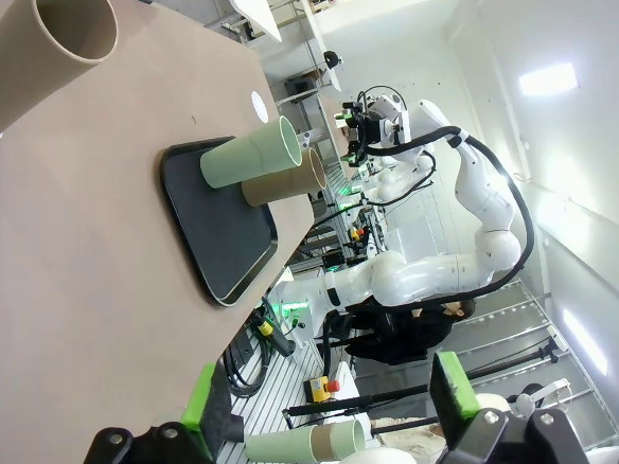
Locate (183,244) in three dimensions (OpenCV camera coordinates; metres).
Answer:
(-0.181, 0.018, 0.533)

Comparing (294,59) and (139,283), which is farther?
(294,59)

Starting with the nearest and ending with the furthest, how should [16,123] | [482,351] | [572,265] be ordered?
[16,123]
[572,265]
[482,351]

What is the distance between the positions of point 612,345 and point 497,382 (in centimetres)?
120.4

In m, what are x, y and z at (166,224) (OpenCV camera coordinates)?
(-0.197, -0.011, 0.506)

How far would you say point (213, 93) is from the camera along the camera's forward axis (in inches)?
29.86

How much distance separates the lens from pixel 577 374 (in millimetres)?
2734

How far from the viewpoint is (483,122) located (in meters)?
4.539

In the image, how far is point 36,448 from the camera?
0.730ft

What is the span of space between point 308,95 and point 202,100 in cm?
401.6

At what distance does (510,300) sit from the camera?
4389mm

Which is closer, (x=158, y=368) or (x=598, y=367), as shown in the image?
(x=158, y=368)

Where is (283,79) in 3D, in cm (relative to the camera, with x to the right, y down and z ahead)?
(-34.0, -196.2, 468.7)

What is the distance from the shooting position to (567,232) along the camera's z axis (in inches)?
117.17

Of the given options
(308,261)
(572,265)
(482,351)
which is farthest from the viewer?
(482,351)

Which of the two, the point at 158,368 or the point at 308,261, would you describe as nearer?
the point at 158,368

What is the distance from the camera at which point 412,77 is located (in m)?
4.803

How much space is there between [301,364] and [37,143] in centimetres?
101.9

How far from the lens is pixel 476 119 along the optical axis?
4.740 m

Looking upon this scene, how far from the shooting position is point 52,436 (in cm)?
24.3

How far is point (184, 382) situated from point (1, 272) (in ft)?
0.881

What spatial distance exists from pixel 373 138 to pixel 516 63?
3.030 metres

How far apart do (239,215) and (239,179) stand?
0.366 ft
